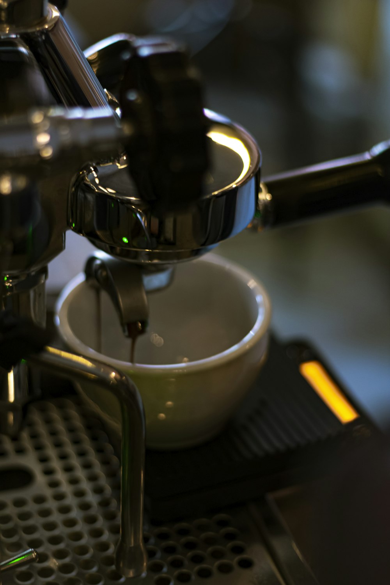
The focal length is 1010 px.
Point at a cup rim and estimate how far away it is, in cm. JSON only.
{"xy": [172, 367], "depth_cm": 39.6}
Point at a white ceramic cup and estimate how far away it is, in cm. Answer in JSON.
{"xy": [178, 348], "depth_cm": 45.9}
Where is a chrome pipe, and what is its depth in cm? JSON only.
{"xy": [129, 447], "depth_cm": 34.4}
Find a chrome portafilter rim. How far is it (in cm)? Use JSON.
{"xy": [180, 229], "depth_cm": 34.1}
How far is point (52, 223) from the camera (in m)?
0.327
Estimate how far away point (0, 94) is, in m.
0.306
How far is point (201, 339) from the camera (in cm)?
45.8
